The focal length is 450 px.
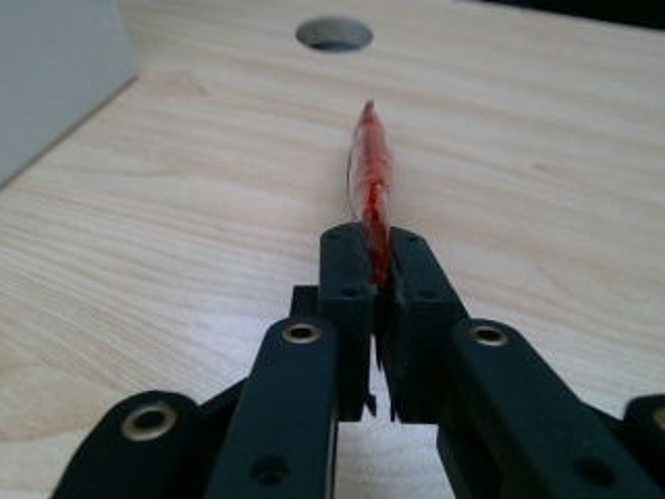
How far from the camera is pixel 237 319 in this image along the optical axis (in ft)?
0.518

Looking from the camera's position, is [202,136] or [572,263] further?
[202,136]

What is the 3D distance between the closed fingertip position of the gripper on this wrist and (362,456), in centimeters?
5.6

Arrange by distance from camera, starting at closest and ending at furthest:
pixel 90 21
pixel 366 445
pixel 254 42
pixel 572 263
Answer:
pixel 366 445 < pixel 572 263 < pixel 90 21 < pixel 254 42

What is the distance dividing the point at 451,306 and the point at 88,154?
195 millimetres

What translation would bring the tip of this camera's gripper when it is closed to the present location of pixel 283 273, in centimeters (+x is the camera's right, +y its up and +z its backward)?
(-2.7, -0.3, -5.8)

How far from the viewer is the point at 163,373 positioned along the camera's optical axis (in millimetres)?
145

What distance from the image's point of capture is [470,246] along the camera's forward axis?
0.182 m

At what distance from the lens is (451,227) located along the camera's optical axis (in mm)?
188

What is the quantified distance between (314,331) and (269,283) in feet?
0.316

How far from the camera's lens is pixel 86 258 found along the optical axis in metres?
0.172

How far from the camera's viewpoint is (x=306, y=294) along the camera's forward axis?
3.74 inches

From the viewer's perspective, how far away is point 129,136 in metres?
0.219

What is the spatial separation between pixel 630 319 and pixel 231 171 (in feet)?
0.561

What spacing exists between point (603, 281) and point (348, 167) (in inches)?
4.47

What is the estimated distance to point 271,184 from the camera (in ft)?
0.660

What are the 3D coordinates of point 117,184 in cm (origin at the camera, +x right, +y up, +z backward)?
(-9.5, 2.9, -19.8)

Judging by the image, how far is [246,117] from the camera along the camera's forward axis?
0.758ft

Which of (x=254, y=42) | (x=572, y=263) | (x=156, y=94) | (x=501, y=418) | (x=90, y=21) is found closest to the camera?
(x=501, y=418)

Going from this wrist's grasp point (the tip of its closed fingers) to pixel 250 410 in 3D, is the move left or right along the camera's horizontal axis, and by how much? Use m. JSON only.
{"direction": "left", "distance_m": 0.019}

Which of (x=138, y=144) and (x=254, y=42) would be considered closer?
(x=138, y=144)

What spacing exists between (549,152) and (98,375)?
0.216 meters

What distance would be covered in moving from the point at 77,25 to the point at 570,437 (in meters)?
0.245

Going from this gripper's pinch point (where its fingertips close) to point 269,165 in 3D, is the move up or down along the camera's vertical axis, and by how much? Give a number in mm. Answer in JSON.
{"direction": "up", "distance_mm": 45}

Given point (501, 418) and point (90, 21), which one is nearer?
point (501, 418)

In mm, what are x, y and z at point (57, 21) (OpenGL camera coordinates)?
(-120, 99, -195)

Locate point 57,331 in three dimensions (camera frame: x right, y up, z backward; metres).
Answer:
(-0.094, -0.028, -0.153)
